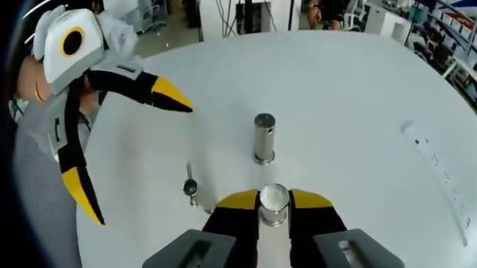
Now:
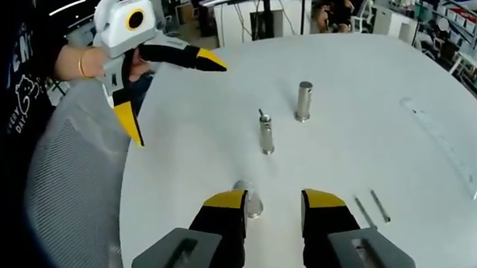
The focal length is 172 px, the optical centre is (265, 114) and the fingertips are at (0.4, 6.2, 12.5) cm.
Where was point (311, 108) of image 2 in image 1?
[277, 144]
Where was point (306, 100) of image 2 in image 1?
[267, 142]
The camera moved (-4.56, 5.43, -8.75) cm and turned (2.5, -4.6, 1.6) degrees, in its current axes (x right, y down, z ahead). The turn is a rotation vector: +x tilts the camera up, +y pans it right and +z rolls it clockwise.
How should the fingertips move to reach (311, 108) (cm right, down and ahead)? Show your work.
In image 1: (277, 144)
Lens distortion: small
Corrected for the turn = (277, 144) rotated by (-2.5, 4.6, -1.6) degrees = (292, 152)
Disparity in y = 152 - 108 = 44 px
Pixels from centre = 152 - 114 = 38 px
Depth = (focal length × move down - pixels from centre × move ahead) / disparity = (172 × 5.43 - 38 × (-8.75)) / 44 = (933.96 - (-332.5)) / 44 = 1266.46 / 44 = 28.8 cm
Right of the camera ≈ 8.0 cm
Down from the camera ≈ -1.1 cm
Offset = (right, down, depth) - fingertips = (8.0, -1.1, 28.8) - (0.4, 6.2, 12.5) = (7.6, -7.3, 16.3) cm
Would the fingertips close on that exact spot? no
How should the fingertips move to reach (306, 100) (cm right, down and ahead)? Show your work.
In image 1: (267, 142)
Lens distortion: small
Corrected for the turn = (267, 142) rotated by (-2.5, 4.6, -1.6) degrees = (282, 150)
Disparity in y = 150 - 100 = 50 px
Pixels from centre = 150 - 114 = 36 px
Depth = (focal length × move down - pixels from centre × move ahead) / disparity = (172 × 5.43 - 36 × (-8.75)) / 50 = (933.96 - (-315)) / 50 = 1248.96 / 50 = 25.0 cm
Right of the camera ≈ 6.1 cm
Down from the camera ≈ -2.1 cm
Offset = (right, down, depth) - fingertips = (6.1, -2.1, 25.0) - (0.4, 6.2, 12.5) = (5.7, -8.3, 12.5) cm
Would the fingertips close on that exact spot? no
